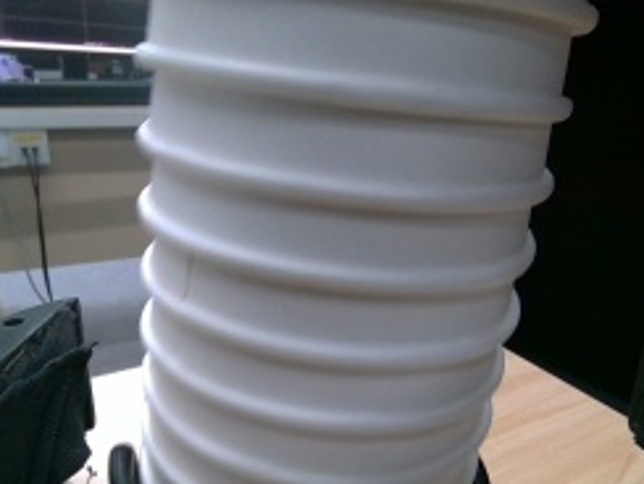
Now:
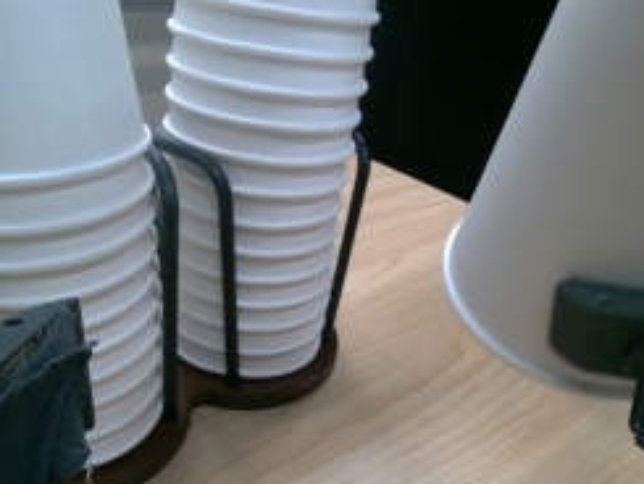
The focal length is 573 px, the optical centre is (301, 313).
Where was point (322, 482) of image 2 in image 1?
out of view
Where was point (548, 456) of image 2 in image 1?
out of view
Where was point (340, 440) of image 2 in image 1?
out of view
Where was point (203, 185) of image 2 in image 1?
out of view
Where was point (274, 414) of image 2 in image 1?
out of view
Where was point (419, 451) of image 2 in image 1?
out of view
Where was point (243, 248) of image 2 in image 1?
out of view
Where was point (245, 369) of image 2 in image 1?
out of view
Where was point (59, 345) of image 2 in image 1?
on the gripper
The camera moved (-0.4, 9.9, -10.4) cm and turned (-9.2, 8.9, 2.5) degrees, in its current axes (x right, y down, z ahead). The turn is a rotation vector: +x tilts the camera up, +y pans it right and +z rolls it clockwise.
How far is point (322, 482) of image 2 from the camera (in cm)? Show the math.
Match in image 1: out of view, so can't triangulate
Depth ≈ 25.9 cm
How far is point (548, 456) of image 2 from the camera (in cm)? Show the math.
Match in image 1: out of view, so can't triangulate
Depth ≈ 28.5 cm
